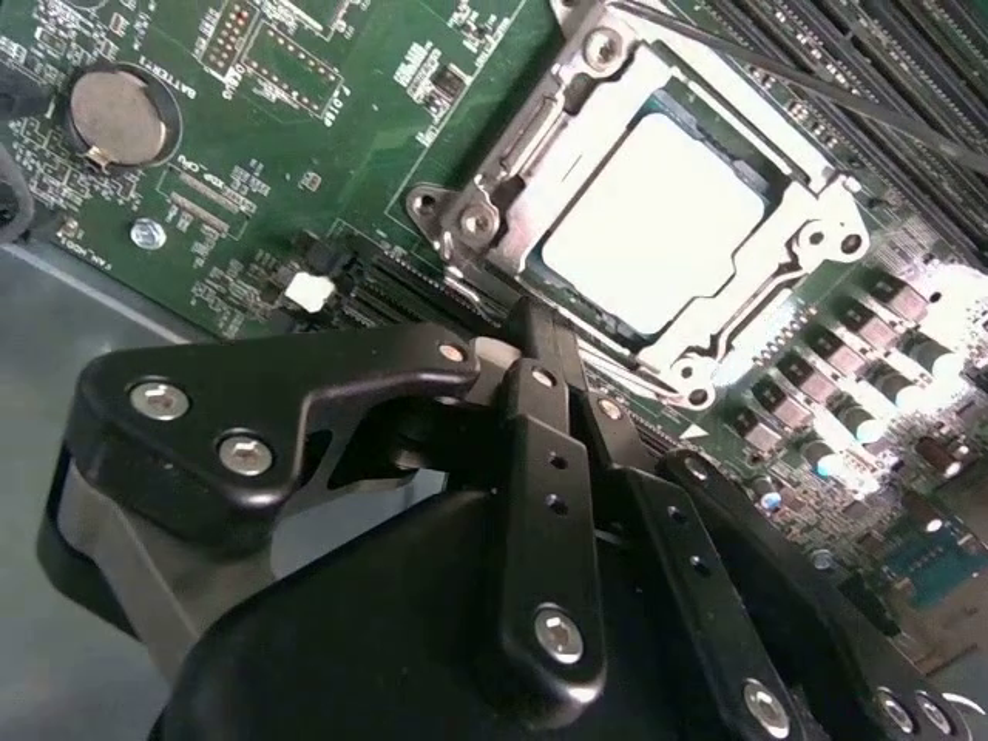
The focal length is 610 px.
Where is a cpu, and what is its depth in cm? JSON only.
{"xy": [658, 216], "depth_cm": 14.8}
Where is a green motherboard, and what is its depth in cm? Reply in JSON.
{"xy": [307, 139], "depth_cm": 14.5}
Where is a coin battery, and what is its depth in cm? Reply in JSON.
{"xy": [119, 116], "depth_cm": 13.6}
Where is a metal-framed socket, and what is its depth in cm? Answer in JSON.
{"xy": [463, 216], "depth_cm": 14.8}
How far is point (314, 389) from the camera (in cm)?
8.5
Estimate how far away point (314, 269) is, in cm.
14.3
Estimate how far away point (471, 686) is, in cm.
6.1
